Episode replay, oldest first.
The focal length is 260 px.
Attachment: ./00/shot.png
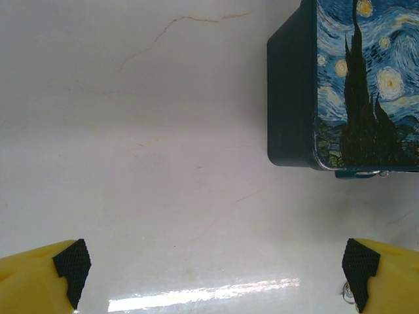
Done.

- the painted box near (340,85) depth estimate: 17.0 cm
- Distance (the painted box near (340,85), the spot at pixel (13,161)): 24.1 cm
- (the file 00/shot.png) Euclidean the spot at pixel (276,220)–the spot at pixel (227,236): 4.8 cm
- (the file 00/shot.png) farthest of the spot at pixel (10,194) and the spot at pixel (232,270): the spot at pixel (232,270)
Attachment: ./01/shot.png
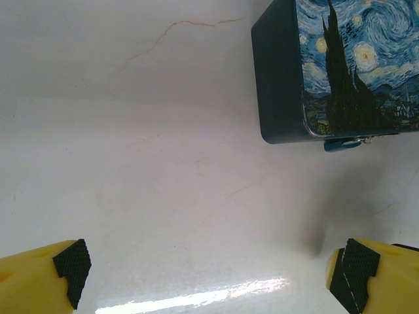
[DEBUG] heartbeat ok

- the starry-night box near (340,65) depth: 19.2 cm
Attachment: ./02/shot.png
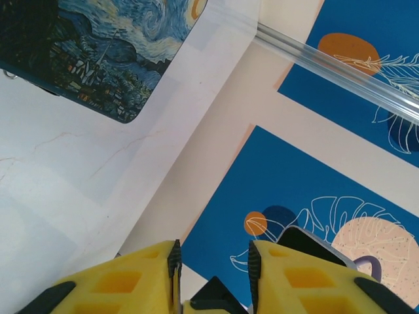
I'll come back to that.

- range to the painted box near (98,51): 13.9 cm
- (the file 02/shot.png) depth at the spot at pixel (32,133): 22.2 cm
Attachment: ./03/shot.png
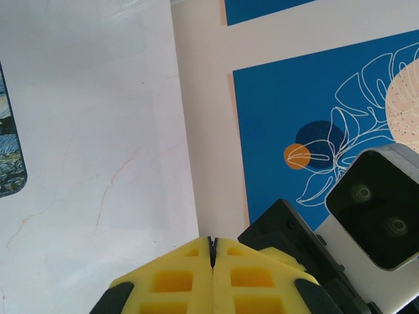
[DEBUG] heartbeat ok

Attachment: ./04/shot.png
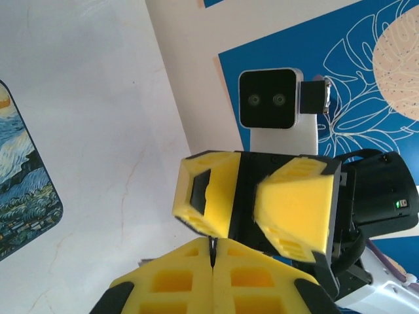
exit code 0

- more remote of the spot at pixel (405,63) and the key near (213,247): the spot at pixel (405,63)
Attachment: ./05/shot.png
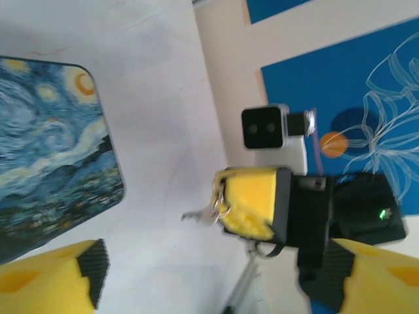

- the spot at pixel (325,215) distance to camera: 20.5 cm
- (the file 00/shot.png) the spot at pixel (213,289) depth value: 22.2 cm
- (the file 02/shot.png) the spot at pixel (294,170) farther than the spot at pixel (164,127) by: 20.2 cm
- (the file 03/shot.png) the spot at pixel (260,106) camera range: 63.2 cm
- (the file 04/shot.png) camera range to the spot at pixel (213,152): 17.4 cm
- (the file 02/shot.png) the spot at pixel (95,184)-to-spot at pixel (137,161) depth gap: 8.6 cm
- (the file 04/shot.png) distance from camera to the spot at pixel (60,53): 34.9 cm
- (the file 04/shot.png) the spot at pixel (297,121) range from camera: 18.0 cm
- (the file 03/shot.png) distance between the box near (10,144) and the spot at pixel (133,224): 27.1 cm
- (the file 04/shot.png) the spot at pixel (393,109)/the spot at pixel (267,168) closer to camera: the spot at pixel (267,168)
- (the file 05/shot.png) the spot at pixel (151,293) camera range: 35.8 cm
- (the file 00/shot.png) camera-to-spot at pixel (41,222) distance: 19.4 cm
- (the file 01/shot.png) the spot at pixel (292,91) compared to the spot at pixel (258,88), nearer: the spot at pixel (292,91)
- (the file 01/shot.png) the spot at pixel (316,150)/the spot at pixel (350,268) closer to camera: the spot at pixel (350,268)
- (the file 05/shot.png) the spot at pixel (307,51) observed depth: 61.4 cm
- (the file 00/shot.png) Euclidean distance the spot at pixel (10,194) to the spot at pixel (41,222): 3.0 cm
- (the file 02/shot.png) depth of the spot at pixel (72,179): 31.1 cm
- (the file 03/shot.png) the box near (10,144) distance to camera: 21.3 cm
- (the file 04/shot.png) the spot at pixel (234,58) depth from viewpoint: 62.9 cm
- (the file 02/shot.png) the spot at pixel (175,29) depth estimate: 19.3 cm
